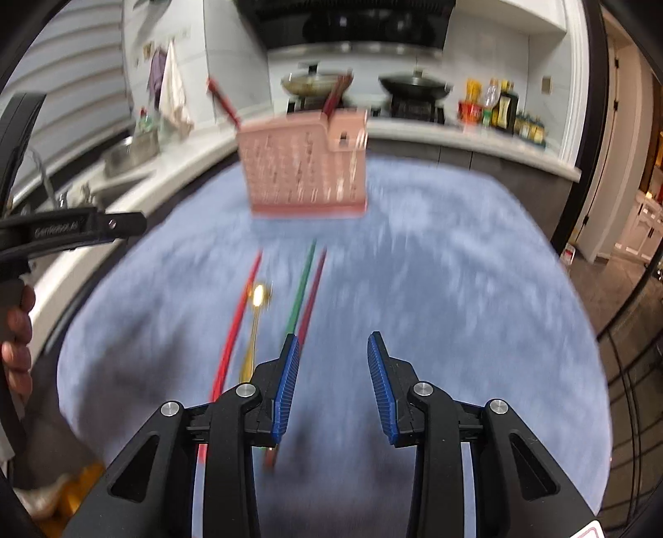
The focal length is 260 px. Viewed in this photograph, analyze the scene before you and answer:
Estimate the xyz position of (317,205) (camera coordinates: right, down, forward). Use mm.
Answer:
(-23, -106, 367)

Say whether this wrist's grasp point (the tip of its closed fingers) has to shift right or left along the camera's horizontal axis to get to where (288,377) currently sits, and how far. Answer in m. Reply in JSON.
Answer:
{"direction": "left", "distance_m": 0.018}

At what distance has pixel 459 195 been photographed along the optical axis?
401 millimetres

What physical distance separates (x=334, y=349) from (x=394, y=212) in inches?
9.24

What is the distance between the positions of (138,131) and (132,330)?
1137 millimetres

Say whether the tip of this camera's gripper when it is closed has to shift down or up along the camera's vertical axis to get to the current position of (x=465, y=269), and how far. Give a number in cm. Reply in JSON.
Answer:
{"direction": "up", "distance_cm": 4.6}

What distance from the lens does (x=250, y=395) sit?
73 millimetres

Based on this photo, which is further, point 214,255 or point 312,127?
point 214,255

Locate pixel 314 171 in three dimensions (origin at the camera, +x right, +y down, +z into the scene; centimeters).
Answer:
(-2.6, -14.7, 33.4)

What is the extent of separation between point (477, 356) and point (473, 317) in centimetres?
4.4

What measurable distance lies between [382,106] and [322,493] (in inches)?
57.50

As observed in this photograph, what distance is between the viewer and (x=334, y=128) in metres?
0.340

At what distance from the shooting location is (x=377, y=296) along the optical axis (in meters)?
0.252

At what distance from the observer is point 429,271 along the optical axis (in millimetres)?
270

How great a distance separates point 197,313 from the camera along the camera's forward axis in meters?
0.247

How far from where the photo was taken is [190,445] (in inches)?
2.30

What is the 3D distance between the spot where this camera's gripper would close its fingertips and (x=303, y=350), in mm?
92

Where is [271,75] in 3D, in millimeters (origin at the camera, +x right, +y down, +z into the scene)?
(-342, -1134, 1070)

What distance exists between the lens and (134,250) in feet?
1.186

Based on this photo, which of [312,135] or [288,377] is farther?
[312,135]

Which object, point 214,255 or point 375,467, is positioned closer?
point 375,467

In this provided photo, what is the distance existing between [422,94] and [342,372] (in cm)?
105.3

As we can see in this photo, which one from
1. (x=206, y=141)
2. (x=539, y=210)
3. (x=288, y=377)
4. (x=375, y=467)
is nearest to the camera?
(x=288, y=377)

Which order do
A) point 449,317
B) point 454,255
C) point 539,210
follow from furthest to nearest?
point 539,210
point 454,255
point 449,317

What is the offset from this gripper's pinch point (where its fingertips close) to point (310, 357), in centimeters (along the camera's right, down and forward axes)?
(-2.0, 3.0, 7.9)

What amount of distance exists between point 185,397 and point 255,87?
135.1 centimetres

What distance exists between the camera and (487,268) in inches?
10.40
